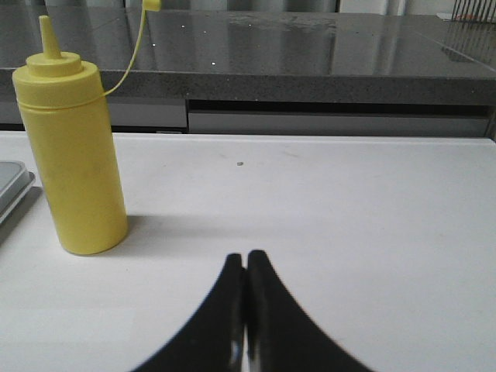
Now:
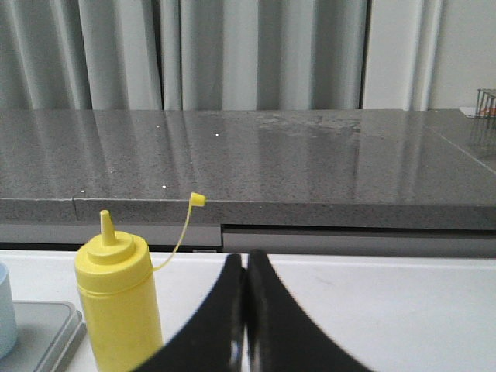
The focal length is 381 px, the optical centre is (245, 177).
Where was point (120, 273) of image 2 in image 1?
[64, 83]
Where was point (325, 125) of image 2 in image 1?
[299, 22]
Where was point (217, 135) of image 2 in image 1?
[183, 26]
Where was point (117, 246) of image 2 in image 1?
[62, 59]
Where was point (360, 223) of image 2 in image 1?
[331, 99]
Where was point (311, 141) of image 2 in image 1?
[284, 33]
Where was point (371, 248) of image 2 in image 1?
[340, 129]
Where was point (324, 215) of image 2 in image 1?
[294, 90]
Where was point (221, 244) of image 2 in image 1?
[186, 125]
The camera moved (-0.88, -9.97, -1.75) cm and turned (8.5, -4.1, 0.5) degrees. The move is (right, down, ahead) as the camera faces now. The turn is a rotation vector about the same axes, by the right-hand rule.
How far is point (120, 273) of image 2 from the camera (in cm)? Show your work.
Match in image 1: (64, 83)
Lens distortion: small
Without the rotation = (64, 83) rotated by (-8.5, 4.1, -0.5) degrees = (100, 145)
Parallax in y = 145 − 273 = -128 px
Pixels from centre = 145 − 177 = -32 px
Depth = (focal length × move down − pixels from centre × move ahead) ÷ parallax = (381 × (-9.97) − (-32) × (-1.75)) ÷ (-128) = (-3798.57 − 56) ÷ (-128) = -3854.57 ÷ (-128) = 30.1 cm
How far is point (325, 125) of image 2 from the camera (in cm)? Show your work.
Match in image 1: (299, 22)
Lens distortion: small
Without the rotation = (299, 22) rotated by (-8.5, 4.1, -0.5) degrees = (323, 83)
Parallax in y = 83 − 125 = -42 px
Pixels from centre = 83 − 177 = -94 px
Depth = (focal length × move down − pixels from centre × move ahead) ÷ parallax = (381 × (-9.97) − (-94) × (-1.75)) ÷ (-42) = (-3798.57 − 164.5) ÷ (-42) = -3963.07 ÷ (-42) = 94.4 cm
